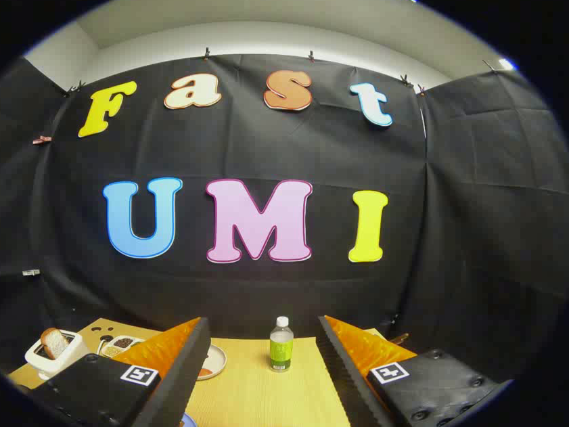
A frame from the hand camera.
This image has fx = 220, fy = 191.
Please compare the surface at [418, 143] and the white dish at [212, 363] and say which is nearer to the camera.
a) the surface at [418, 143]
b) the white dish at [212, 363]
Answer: b)
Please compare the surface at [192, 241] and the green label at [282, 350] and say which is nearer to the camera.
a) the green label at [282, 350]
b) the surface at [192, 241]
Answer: a)
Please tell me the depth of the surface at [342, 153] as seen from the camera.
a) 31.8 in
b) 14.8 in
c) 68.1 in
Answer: a)
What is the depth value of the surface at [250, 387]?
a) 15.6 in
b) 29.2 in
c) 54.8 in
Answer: a)
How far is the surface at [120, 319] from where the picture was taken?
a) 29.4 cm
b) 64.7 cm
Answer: b)
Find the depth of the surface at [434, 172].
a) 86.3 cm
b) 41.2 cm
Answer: a)
